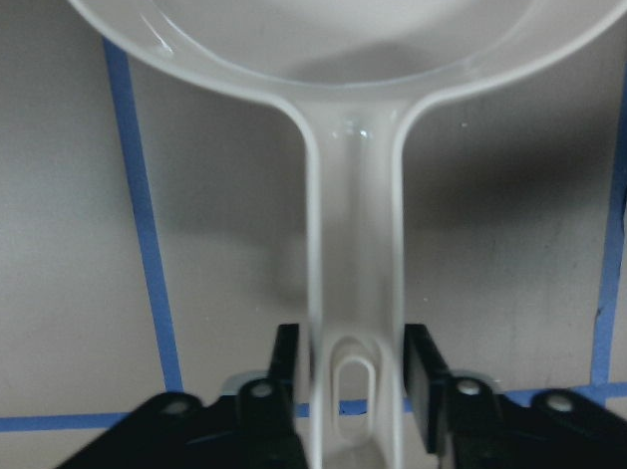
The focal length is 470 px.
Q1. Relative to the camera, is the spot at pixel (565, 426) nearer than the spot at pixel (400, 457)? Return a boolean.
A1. True

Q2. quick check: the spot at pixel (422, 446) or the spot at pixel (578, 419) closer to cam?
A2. The spot at pixel (578, 419).

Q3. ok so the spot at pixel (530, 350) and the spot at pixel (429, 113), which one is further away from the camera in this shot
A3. The spot at pixel (530, 350).

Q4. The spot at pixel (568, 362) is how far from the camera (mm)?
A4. About 255 mm.

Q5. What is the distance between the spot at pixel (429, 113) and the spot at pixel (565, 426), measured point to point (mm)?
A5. About 156 mm.

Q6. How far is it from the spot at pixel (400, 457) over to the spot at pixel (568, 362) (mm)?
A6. About 139 mm.

